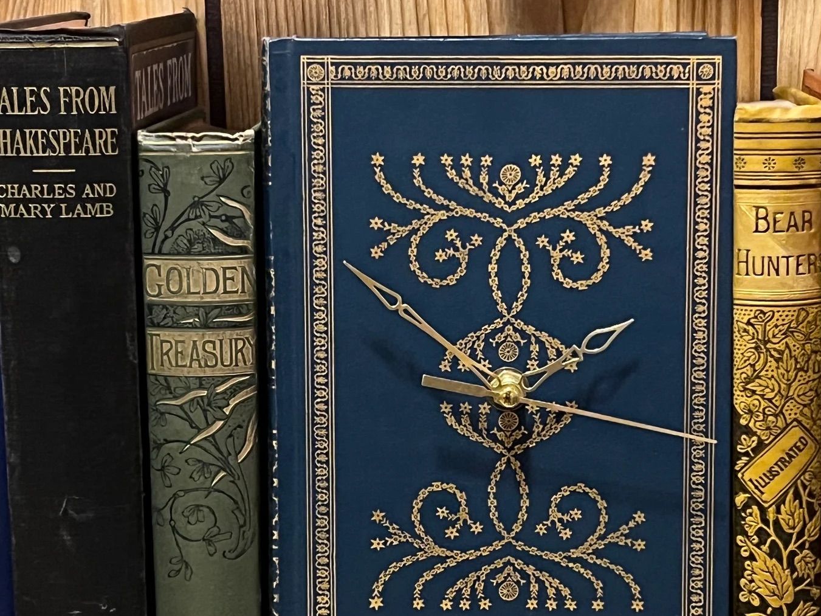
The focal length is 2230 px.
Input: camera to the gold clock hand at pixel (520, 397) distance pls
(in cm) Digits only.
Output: 70.2
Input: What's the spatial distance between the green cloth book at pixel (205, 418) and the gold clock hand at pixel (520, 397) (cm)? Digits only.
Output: 10.0
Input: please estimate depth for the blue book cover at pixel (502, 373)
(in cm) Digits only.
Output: 70.6
